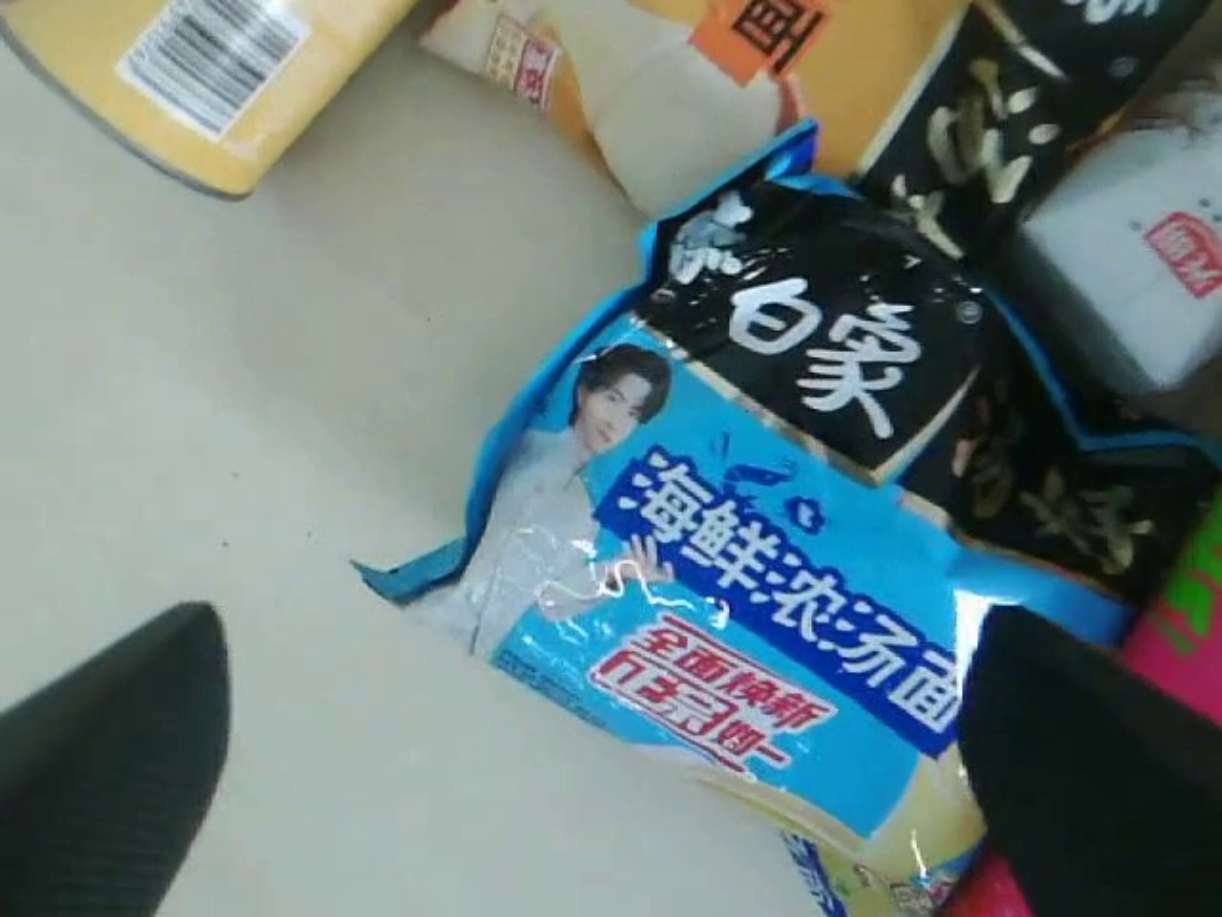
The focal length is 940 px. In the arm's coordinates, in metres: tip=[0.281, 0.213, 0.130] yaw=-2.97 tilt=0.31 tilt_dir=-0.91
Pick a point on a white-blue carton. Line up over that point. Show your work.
White-blue carton: at (1127, 230)
Going straight down, the gripper lands at: (649, 543)
Offset right in the picture ≈ 0.095 m
Offset up in the picture ≈ 0.066 m
Picture right, in the arm's axes = (cos(yaw), sin(yaw)) = (cos(-2.97), sin(-2.97)) = (-0.985, -0.171)
Picture up, in the arm's axes = (-sin(yaw), cos(yaw)) = (0.171, -0.985)
Move = offset right × picture right + offset up × picture up = 0.095 × (-0.985, -0.171) + 0.066 × (0.171, -0.985) = (-0.082, -0.081) m
New position = tip + move = (0.281, 0.213) + (-0.082, -0.081) = (0.199, 0.132) m
Distance to move = √((-0.082)² + (-0.081)²) = 0.115 m
Lined up already (within 0.02 m)? 0.115 ≥ 0.02, so no
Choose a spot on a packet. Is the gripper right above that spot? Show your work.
Packet: at (764, 554)
Going straight down, the gripper lands at: (649, 543)
Offset right in the picture ≈ 0.023 m
Offset up in the picture ≈ 0.000 m
Picture right, in the arm's axes = (cos(yaw), sin(yaw)) = (cos(-2.97), sin(-2.97)) = (-0.985, -0.171)
Picture up, in the arm's axes = (-sin(yaw), cos(yaw)) = (0.171, -0.985)
Move = offset right × picture right + offset up × picture up = 0.023 × (-0.985, -0.171) + 0.000 × (0.171, -0.985) = (-0.023, -0.004) m
New position = tip + move = (0.281, 0.213) + (-0.023, -0.004) = (0.258, 0.209) m
Distance to move = √((-0.023)² + (-0.004)²) = 0.023 m
Lined up (within 0.02 m)? 0.023 ≥ 0.02, so no
